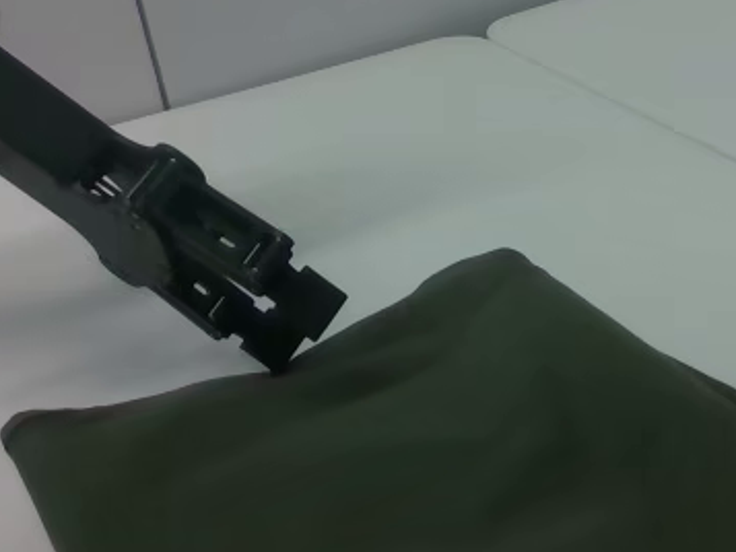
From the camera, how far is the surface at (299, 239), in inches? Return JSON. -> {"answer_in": 23.3}
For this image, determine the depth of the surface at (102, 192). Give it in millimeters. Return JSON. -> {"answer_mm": 471}
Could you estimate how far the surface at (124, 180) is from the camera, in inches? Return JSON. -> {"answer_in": 18.3}
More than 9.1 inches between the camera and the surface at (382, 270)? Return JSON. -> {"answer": true}
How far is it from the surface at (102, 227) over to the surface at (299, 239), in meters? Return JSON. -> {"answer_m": 0.133}
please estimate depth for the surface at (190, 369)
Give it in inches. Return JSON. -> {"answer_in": 19.9}
